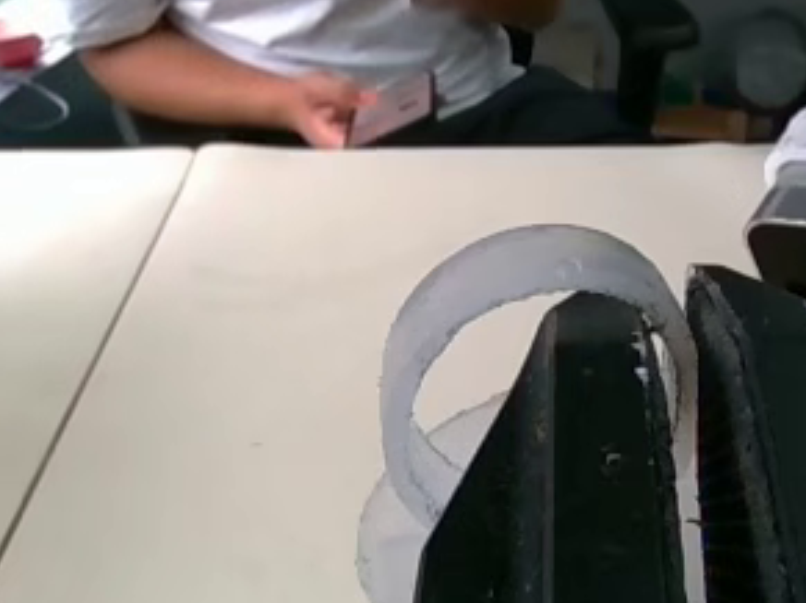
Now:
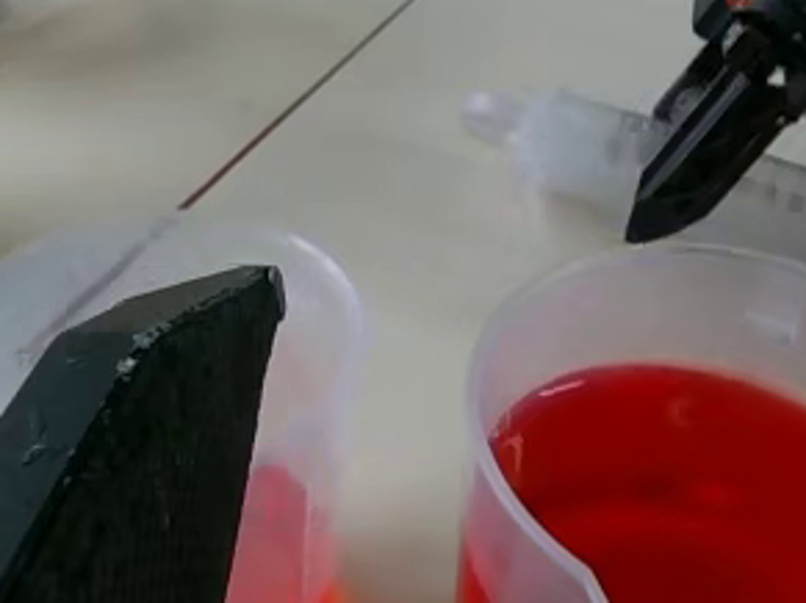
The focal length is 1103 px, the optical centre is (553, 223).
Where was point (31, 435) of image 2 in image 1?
on the gripper
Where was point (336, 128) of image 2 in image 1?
[49, 591]
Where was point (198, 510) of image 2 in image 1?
on the gripper
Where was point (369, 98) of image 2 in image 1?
[78, 528]
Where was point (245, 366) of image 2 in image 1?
on the gripper
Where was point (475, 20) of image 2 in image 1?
[173, 369]
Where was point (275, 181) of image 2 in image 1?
out of view
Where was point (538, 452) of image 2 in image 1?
out of view
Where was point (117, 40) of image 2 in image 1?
out of view
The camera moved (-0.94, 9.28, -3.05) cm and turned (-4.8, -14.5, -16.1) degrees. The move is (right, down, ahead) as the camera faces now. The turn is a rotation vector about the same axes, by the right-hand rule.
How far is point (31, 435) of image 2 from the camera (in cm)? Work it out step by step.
In image 1: it moves with the camera, so can't triangulate
Estimated depth ≈ 6.8 cm
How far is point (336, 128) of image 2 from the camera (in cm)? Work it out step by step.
In image 1: (49, 591)
Lens distortion: small
Without the rotation = (49, 591) rotated by (4.8, 14.5, 16.1) degrees = (301, 365)
Shift in y = 365 − 128 = 237 px
Pixels from centre = 365 − 223 = 142 px
Depth = (focal length × move down − pixels from centre × move ahead) / shift = (1103 × 9.28 − 142 × (-3.05)) / 237 = (10235.84 − (-433.1)) / 237 = 10668.94 / 237 = 45.0 cm
